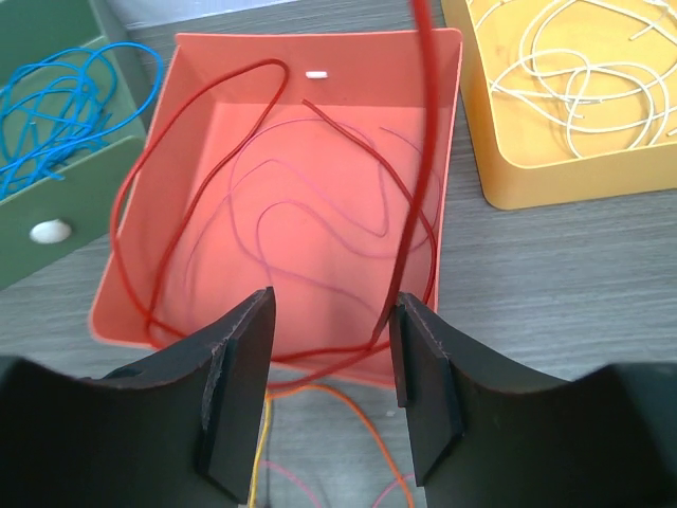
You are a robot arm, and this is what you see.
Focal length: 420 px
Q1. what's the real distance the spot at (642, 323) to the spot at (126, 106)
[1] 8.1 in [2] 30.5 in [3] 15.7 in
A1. 3

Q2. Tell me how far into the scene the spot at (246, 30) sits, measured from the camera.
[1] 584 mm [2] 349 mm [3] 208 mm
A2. 2

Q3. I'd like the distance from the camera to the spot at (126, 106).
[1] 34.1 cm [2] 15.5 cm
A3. 1

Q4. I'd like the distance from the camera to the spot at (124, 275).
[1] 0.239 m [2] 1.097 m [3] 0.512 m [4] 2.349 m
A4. 1

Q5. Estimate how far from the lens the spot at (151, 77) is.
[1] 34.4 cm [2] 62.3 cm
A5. 1

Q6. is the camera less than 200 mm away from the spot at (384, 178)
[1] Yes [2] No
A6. 2

